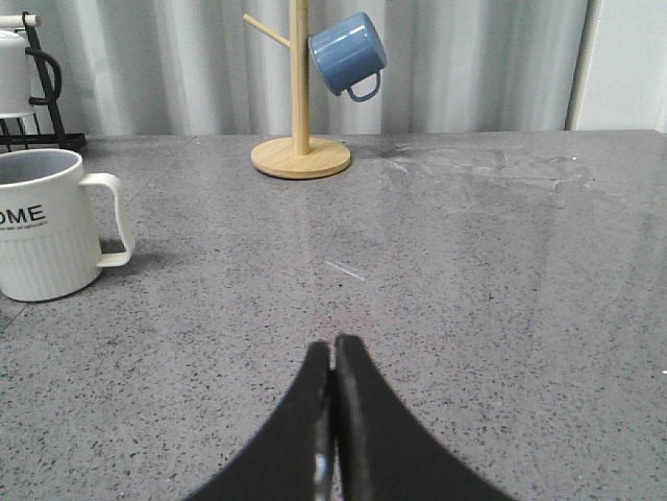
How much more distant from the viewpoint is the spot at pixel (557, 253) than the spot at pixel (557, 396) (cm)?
The spot at pixel (557, 253) sits 14.6 cm further back.

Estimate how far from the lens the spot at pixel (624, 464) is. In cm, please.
Depth: 25.7 cm.

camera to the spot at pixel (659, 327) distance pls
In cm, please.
It's roughly 35.4 cm from the lens.

